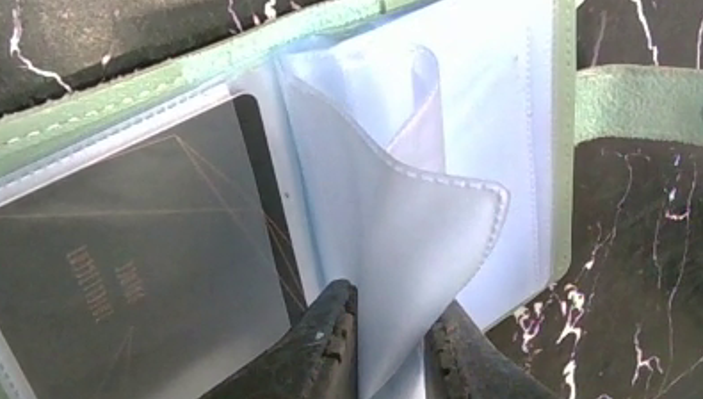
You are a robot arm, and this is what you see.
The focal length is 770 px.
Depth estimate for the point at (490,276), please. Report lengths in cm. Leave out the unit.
19.8
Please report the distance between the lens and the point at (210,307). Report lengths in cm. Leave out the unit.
15.4
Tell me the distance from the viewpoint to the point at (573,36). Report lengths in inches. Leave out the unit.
7.5
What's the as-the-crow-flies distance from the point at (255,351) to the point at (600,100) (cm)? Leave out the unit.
11.4
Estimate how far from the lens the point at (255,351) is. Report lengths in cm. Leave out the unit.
16.4
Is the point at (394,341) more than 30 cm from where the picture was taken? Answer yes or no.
No
